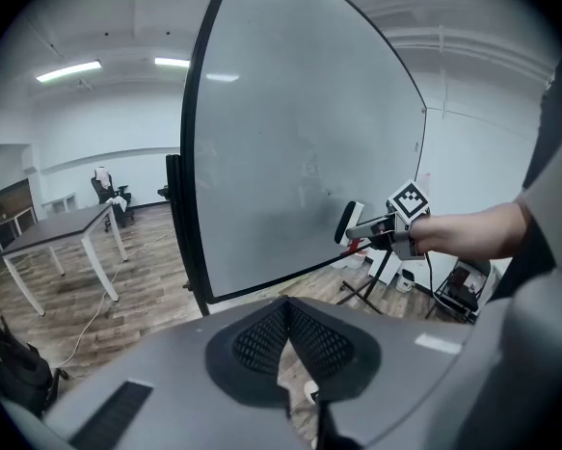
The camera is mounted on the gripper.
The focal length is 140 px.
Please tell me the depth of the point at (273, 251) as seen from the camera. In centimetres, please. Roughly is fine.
About 36 centimetres
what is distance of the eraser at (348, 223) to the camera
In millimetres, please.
About 338 millimetres
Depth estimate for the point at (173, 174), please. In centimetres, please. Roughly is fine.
About 18 centimetres
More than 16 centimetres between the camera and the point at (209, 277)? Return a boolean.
True
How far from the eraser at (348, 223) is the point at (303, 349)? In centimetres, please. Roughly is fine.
About 31 centimetres
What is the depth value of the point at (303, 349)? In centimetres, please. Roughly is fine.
About 8 centimetres
